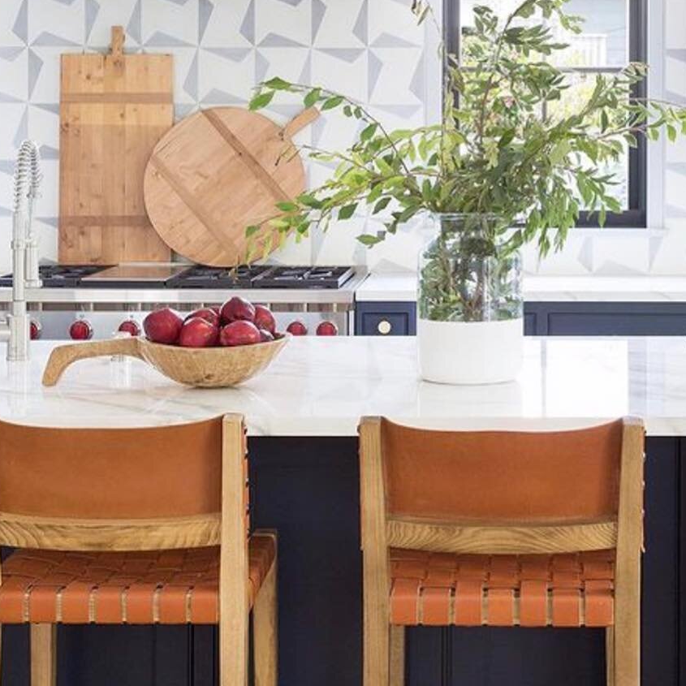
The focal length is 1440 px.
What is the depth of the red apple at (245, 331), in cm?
258.6
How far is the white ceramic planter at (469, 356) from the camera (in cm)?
265.0
